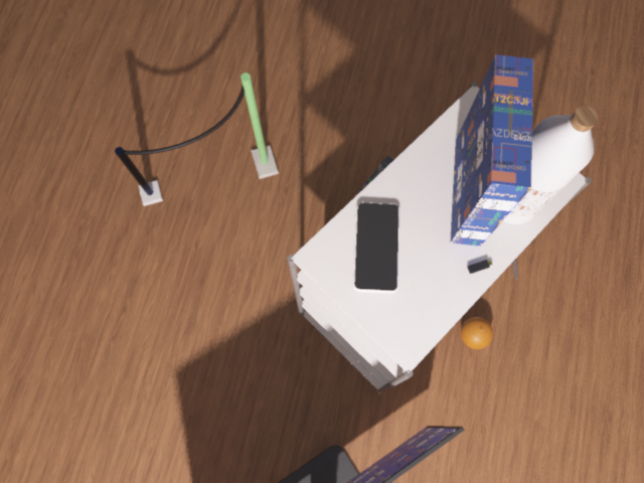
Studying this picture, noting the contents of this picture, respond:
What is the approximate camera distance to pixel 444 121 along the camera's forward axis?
3.648ft

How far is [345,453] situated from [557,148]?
3.102 feet

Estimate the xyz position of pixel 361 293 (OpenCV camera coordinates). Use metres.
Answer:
(0.067, 0.087, 1.020)

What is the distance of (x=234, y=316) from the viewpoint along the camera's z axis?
1568 mm

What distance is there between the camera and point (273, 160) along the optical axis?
167.5 centimetres

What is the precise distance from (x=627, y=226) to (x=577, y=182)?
26.65 inches

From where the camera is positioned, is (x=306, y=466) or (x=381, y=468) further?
(x=306, y=466)

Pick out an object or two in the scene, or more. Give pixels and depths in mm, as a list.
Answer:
- box [493, 152]: 797 mm
- bottle [555, 159]: 822 mm
- phone [376, 248]: 1034 mm

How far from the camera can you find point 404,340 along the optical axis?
997 mm

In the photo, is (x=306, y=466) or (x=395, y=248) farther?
(x=306, y=466)

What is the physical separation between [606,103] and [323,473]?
1.296 m

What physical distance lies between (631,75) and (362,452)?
1328 mm

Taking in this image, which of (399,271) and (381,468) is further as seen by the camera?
(381,468)

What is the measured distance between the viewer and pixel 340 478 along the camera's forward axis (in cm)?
144.5

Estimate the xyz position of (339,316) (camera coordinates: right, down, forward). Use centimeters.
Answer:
(3.3, 14.1, 114.6)

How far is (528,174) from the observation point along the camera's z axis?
78.8cm

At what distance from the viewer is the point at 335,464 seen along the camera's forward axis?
1455 mm

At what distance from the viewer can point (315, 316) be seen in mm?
1421
